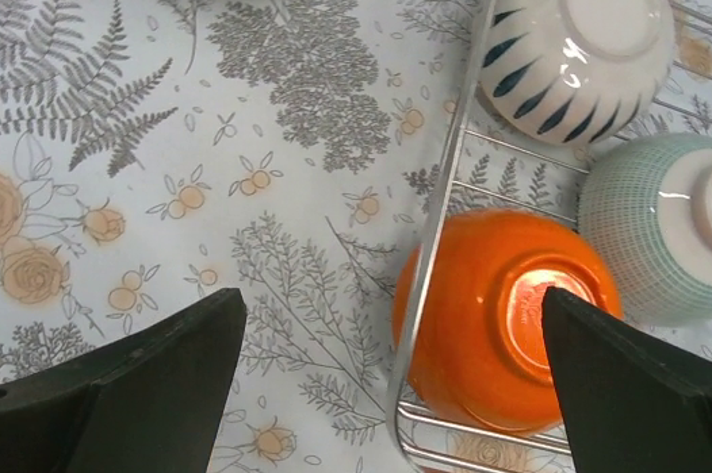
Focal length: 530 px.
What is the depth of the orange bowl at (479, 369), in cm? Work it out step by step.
True span ≈ 9.8 cm
Edge pixels: (494, 430), (545, 220)
Span in pixels = √((545 − 494)² + (430 − 220)²) = 216 px
Depth = focal length × true span ÷ span in pixels = 530 × 9.8 ÷ 216 = 24.0 cm
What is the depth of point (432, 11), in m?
0.326
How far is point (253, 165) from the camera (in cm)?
28.7
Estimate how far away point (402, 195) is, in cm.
30.3
